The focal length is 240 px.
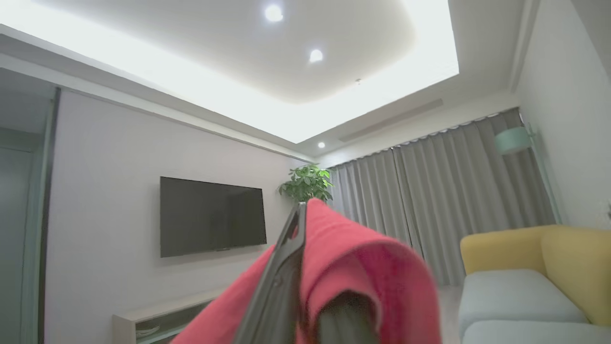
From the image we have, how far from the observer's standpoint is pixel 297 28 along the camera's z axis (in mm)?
1688

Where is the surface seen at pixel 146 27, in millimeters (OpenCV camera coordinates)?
(-1082, -1108, 1541)

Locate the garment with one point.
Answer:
(363, 267)

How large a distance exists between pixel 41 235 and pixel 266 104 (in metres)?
2.08

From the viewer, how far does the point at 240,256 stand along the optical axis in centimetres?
262.2

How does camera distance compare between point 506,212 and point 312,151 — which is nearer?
point 506,212

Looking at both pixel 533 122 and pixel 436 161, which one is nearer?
pixel 533 122

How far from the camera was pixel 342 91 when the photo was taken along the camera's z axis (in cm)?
243.8

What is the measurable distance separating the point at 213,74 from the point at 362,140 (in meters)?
2.45

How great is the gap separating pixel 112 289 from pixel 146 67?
1.74 m

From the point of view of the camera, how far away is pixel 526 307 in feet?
3.91

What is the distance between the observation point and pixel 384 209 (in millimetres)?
3511

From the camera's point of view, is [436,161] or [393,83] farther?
[436,161]

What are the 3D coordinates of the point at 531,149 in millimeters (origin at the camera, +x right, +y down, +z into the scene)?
(2575, -473, 2601)

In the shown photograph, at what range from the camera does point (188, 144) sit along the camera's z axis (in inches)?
96.49

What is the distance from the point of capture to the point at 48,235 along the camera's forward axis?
1.51 m

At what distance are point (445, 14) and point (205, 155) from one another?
245.2cm

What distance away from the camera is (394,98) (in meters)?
2.65
